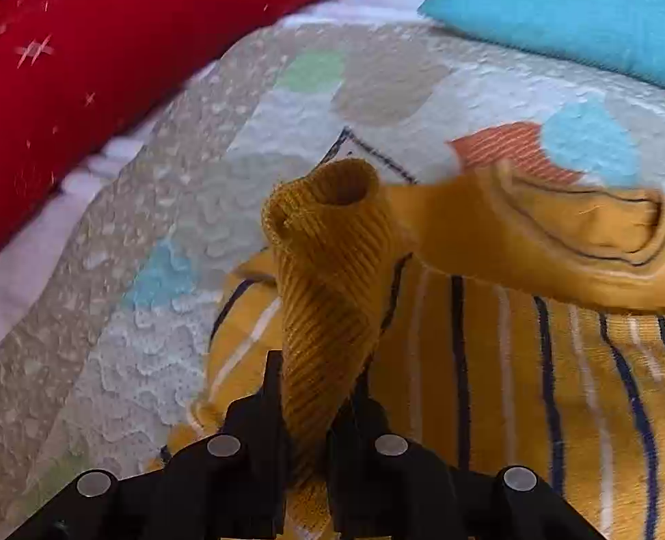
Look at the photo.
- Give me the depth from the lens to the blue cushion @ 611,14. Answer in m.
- Roughly 0.265 m.
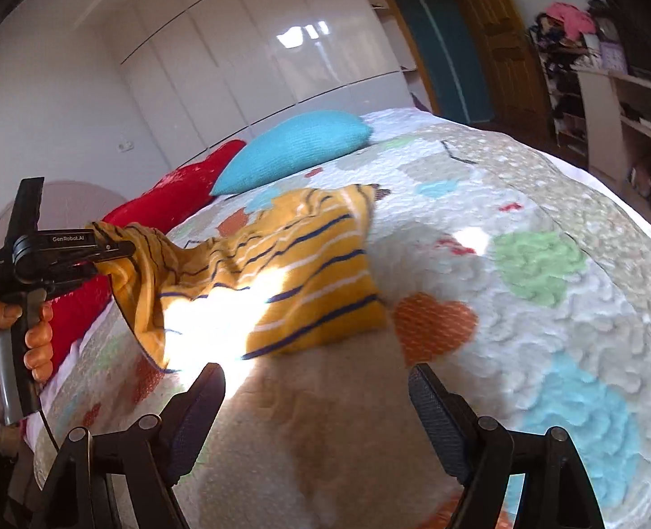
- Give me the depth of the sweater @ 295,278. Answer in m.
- Roughly 0.213 m.
